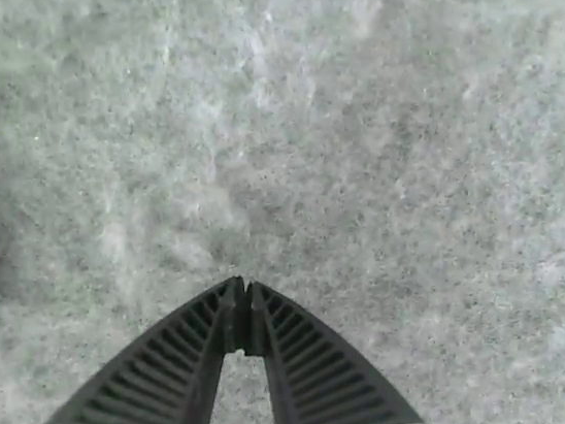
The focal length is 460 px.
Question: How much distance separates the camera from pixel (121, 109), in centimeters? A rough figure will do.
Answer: 15 cm

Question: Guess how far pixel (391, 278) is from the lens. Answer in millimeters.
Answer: 155 mm

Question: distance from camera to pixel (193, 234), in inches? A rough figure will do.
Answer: 6 in

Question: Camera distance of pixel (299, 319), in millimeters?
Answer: 113 mm

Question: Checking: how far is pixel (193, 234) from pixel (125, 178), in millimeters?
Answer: 27 mm

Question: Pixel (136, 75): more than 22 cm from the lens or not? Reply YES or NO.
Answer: NO

